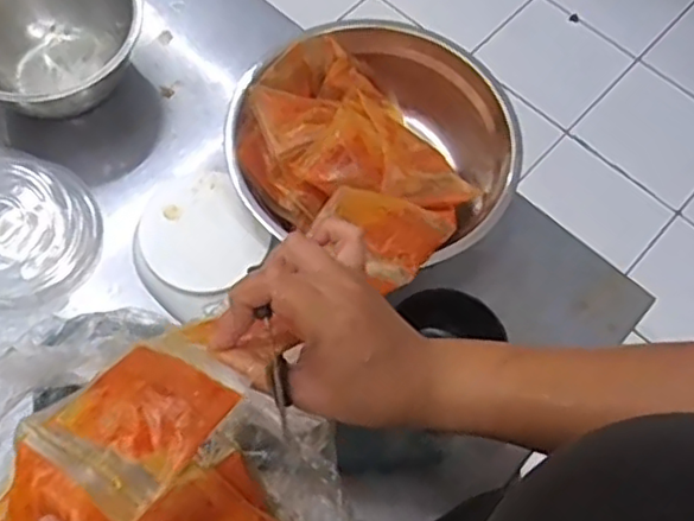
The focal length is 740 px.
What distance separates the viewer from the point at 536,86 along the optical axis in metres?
1.728

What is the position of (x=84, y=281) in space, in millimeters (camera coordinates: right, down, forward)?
(-222, 18, 612)

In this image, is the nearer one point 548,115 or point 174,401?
point 174,401

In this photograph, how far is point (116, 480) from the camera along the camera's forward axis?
13.63 inches

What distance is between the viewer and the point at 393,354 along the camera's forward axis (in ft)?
1.249

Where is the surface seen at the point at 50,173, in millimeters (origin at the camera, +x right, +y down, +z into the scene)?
(-257, -75, 625)

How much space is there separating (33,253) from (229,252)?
169 millimetres

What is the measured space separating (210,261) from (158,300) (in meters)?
0.058

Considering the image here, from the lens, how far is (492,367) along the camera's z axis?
1.331ft

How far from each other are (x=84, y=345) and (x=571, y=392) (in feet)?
1.003

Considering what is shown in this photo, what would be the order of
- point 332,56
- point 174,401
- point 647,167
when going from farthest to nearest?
point 647,167
point 332,56
point 174,401

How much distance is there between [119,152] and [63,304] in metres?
0.198

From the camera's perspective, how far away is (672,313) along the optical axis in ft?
5.523

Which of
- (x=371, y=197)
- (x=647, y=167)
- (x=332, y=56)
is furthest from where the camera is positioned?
(x=647, y=167)

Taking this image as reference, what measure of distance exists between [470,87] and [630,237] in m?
1.156

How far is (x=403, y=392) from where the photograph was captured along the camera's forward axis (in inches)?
15.23

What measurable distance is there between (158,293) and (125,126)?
21.3 cm

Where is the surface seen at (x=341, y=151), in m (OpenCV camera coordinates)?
(-0.006, -0.086, 0.580)

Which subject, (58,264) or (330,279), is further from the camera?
(58,264)

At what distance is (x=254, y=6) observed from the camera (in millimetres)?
752

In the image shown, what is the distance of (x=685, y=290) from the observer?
1.661m

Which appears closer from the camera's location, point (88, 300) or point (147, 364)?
point (147, 364)

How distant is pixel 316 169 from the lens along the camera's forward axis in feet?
1.916
